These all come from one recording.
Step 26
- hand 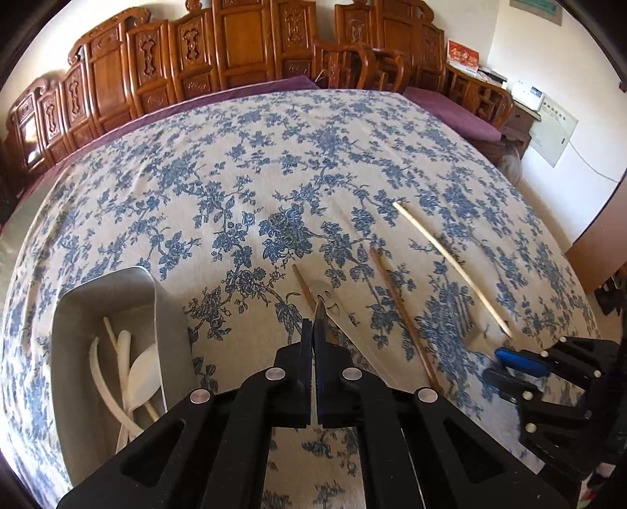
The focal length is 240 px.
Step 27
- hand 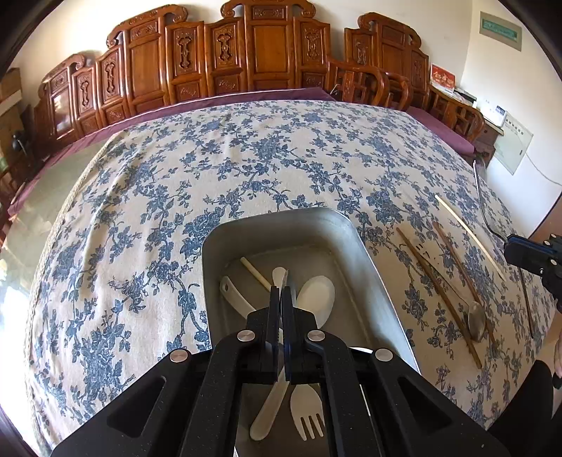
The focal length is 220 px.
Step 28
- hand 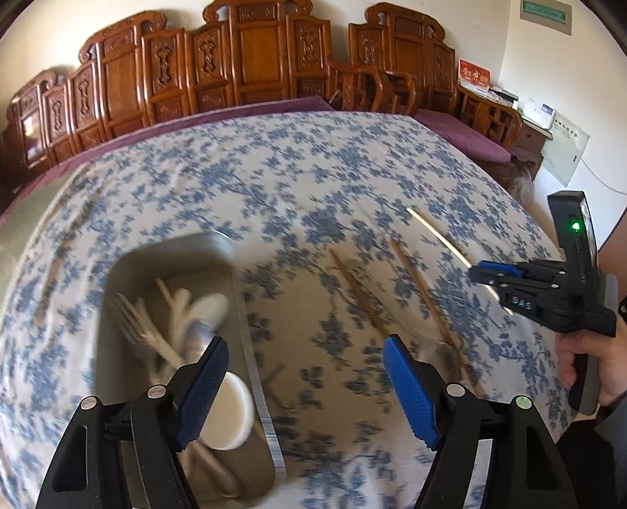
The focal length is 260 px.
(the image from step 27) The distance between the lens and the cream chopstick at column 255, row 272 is 0.196 m.
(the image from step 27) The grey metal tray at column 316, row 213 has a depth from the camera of 0.185 m.
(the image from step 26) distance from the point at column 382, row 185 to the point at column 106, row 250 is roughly 0.346 m
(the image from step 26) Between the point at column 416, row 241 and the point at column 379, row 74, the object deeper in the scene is the point at column 379, row 74.
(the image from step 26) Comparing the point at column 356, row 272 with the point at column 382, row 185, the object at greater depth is the point at column 382, row 185.
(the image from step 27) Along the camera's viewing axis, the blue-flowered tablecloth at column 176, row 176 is 0.293 m out.
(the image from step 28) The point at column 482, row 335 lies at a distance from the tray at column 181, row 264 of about 0.306 m.
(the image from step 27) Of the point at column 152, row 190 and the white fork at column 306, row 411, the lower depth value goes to the white fork at column 306, row 411.
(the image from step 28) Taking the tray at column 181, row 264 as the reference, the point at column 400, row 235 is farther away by 0.075 m.
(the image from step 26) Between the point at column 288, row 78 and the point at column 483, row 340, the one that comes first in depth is the point at column 483, row 340.
